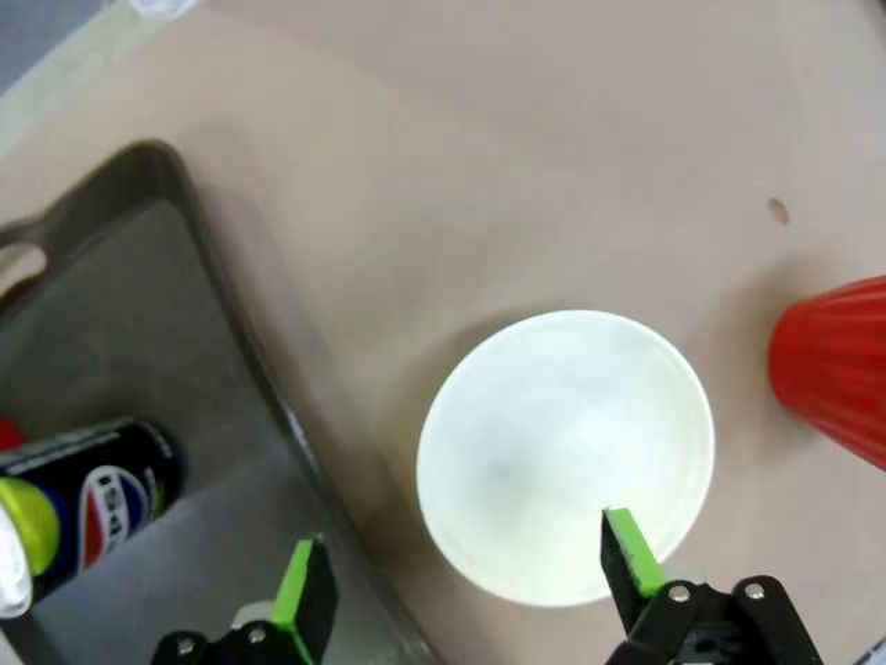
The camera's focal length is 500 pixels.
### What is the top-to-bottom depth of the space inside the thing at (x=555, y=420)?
0.043 m

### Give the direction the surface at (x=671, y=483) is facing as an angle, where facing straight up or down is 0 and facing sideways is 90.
20 degrees

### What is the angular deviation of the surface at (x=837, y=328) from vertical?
9 degrees

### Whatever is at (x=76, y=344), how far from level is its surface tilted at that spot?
1 degree

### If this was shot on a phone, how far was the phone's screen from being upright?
88 degrees

